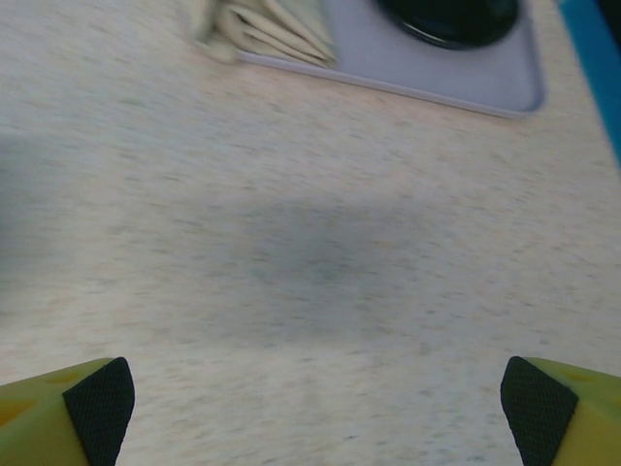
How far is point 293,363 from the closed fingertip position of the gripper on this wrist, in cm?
13.0

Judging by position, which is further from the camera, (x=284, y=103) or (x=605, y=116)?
(x=605, y=116)

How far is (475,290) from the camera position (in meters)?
0.256

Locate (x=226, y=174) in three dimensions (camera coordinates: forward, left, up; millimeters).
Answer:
(255, 57, 42)

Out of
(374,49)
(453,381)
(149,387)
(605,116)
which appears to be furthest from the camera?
(605,116)

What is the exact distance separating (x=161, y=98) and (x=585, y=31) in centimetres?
46.5

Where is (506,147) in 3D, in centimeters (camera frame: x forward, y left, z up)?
(31.1, -16.1, 7.4)

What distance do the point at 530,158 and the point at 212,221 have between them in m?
0.259

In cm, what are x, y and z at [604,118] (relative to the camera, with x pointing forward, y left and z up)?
(35.3, -27.4, 11.1)

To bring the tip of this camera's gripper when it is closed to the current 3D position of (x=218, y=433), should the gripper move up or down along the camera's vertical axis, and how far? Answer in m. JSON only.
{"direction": "down", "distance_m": 0.068}

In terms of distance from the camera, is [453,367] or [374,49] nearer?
[453,367]

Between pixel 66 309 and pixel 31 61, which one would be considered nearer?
pixel 66 309

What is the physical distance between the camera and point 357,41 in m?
0.320

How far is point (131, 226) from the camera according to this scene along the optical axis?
0.230m

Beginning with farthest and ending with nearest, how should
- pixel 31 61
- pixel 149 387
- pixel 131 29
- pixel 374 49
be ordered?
pixel 374 49
pixel 131 29
pixel 31 61
pixel 149 387

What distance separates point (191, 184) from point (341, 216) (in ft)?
0.330

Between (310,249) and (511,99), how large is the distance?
0.234 m

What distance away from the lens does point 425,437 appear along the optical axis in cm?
21.5

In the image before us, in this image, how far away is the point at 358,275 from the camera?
24.5 centimetres

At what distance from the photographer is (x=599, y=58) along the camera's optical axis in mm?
402

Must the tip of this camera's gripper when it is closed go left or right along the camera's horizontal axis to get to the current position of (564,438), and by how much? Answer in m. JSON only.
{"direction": "right", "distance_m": 0.047}

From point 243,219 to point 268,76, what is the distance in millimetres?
124

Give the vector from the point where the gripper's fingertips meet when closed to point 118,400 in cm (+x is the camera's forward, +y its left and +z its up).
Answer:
(-0.6, 4.6, -0.3)

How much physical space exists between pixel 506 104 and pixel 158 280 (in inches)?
12.27

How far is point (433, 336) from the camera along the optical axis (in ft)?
0.781

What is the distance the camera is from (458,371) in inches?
9.15

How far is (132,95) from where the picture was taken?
264mm
